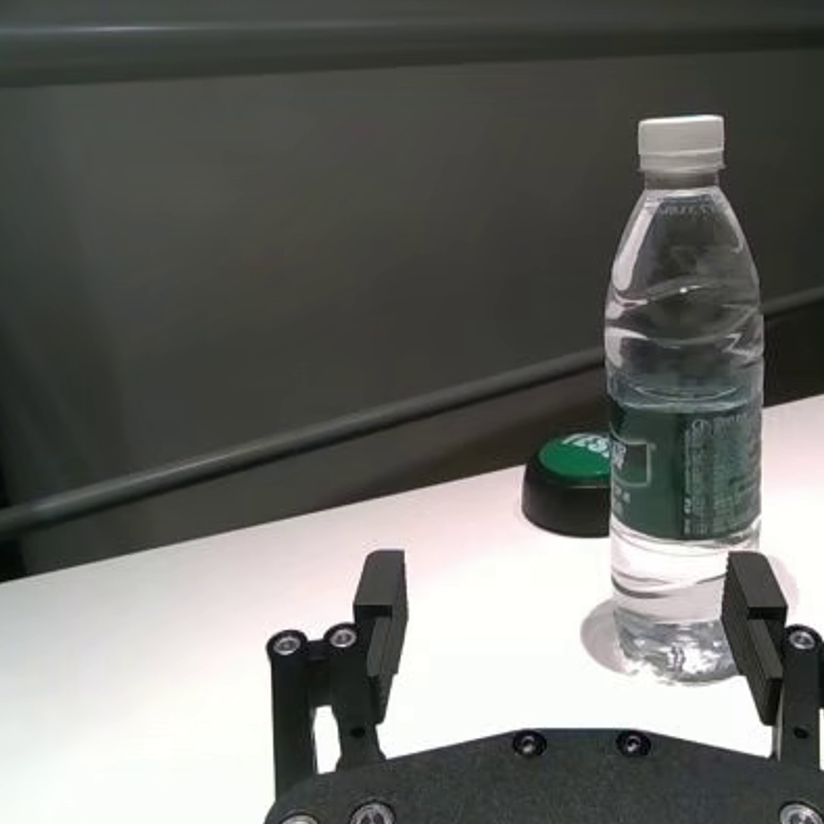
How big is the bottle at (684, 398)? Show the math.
Actual span ≈ 22.1 cm
Opposite edges: (684, 117), (684, 681)
Span in pixels = 681 - 117 = 564 px
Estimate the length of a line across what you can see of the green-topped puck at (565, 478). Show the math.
Actual span ≈ 5.8 cm
Opposite edges: (565, 437), (565, 532)
Span in pixels = 532 - 437 = 95 px
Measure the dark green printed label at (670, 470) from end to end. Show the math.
Actual span ≈ 5.6 cm
Opposite edges: (612, 470), (758, 470)
Span in pixels = 758 - 612 = 146 px
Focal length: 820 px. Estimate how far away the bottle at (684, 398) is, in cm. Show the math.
Depth = focal length * actual span / span in pixels = 820 * 22.1 / 564 = 32.1 cm
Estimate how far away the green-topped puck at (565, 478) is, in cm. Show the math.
Depth = focal length * actual span / span in pixels = 820 * 5.8 / 95 = 50.1 cm
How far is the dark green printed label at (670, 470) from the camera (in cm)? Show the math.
Depth = focal length * actual span / span in pixels = 820 * 5.6 / 146 = 31.5 cm
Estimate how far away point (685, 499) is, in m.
0.31
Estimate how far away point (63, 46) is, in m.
0.57
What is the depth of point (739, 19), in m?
0.91
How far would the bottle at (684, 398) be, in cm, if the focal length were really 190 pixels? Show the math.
Depth = focal length * actual span / span in pixels = 190 * 22.1 / 564 = 7.4 cm
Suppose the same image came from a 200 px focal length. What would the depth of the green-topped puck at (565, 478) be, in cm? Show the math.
Depth = focal length * actual span / span in pixels = 200 * 5.8 / 95 = 12.2 cm
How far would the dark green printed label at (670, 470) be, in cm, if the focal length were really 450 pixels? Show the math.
Depth = focal length * actual span / span in pixels = 450 * 5.6 / 146 = 17.3 cm
